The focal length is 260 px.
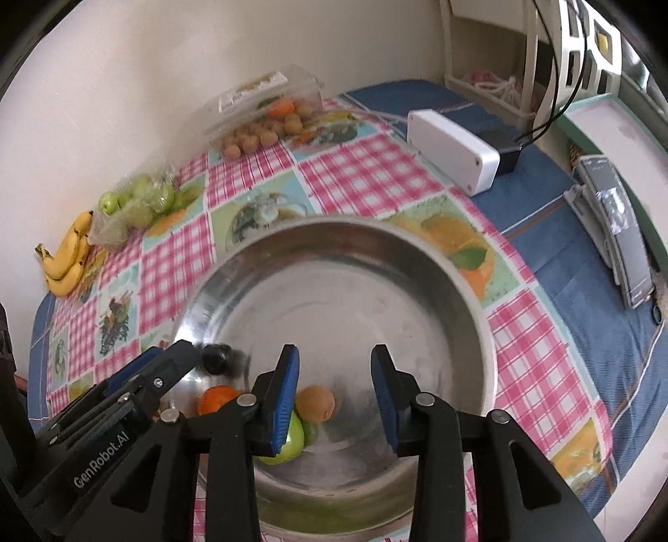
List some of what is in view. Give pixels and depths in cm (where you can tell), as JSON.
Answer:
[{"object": "brown kiwi", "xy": [315, 403], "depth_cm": 15.0}, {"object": "green apple", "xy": [288, 448]}, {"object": "mandarin", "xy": [215, 398], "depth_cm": 15.2}, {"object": "dark fruit", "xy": [215, 359], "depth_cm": 17.5}, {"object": "steel bowl", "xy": [334, 225], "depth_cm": 19.5}]

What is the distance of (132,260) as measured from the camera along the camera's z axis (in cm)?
28.7

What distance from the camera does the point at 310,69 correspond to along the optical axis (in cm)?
32.8

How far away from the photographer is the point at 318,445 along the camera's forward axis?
152mm

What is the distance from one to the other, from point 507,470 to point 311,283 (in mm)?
185

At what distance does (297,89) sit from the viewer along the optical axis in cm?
25.6

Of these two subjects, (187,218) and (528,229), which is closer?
(528,229)

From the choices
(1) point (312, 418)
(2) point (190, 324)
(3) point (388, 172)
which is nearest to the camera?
(1) point (312, 418)

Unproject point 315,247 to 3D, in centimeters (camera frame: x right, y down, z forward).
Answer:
(-1.4, -3.2, 20.7)

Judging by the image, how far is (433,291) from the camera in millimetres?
167

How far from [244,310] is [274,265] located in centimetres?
4.6

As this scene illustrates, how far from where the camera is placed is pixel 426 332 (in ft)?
0.56

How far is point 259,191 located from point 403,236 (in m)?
0.19

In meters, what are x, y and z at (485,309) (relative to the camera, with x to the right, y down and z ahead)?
(0.116, 0.018, 0.168)

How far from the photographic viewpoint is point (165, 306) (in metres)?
0.24

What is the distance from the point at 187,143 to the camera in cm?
35.7

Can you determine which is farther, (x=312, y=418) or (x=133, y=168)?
(x=133, y=168)

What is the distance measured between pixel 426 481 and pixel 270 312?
0.18 m
